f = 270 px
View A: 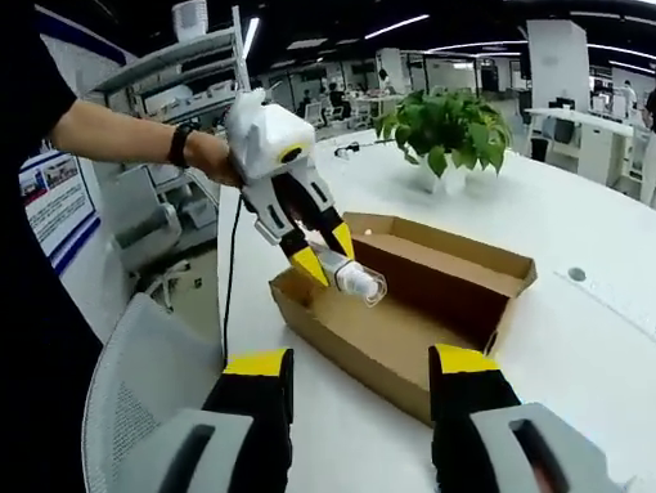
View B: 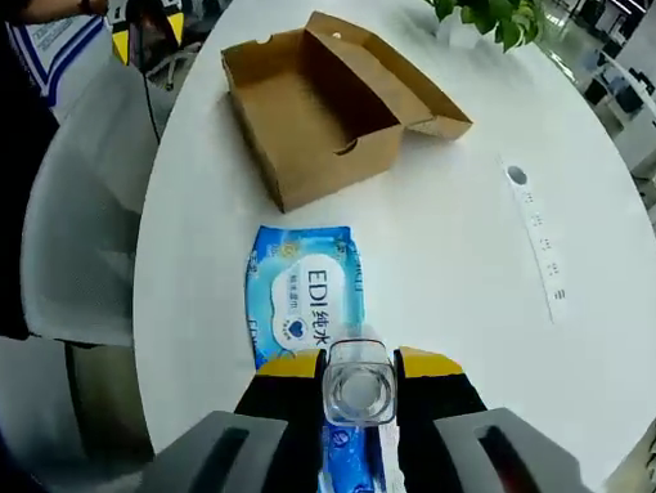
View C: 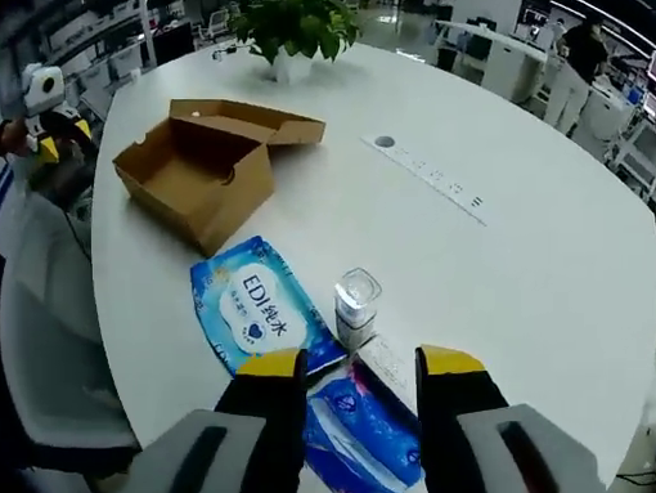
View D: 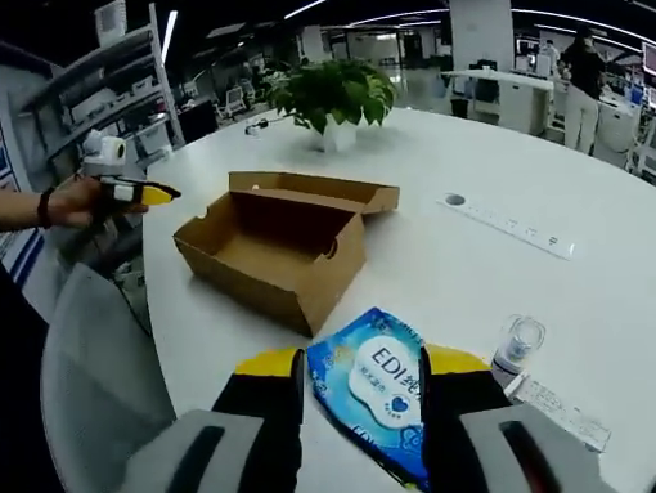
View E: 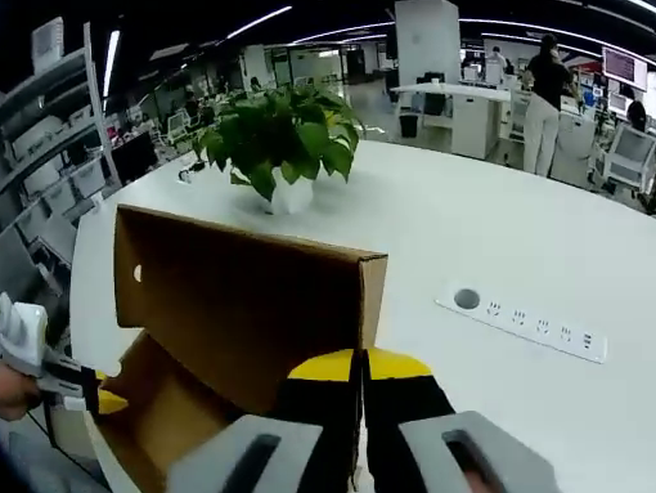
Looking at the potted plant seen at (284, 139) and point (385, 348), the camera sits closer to point (385, 348).
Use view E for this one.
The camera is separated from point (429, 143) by 127 inches.
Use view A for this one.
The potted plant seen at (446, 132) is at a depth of 22 inches.
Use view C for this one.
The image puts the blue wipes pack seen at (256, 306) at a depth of 11 inches.
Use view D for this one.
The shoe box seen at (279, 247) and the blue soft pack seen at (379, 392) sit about 12 inches from each other.
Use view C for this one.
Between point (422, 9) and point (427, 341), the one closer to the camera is point (427, 341).
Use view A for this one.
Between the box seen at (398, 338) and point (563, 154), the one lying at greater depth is point (563, 154).
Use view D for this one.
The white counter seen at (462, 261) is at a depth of 15 inches.
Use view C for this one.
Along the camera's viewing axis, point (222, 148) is 16 inches out.
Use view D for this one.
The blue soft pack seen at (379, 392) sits 9 inches from the camera.
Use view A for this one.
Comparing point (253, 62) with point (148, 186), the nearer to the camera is point (148, 186).
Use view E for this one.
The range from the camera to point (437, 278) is 16 inches.
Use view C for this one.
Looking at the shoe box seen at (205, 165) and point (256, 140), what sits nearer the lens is point (256, 140).
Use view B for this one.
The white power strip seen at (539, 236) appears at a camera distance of 13 inches.
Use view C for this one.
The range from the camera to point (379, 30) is 156 inches.
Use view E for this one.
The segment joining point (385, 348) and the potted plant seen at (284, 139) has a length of 16 inches.
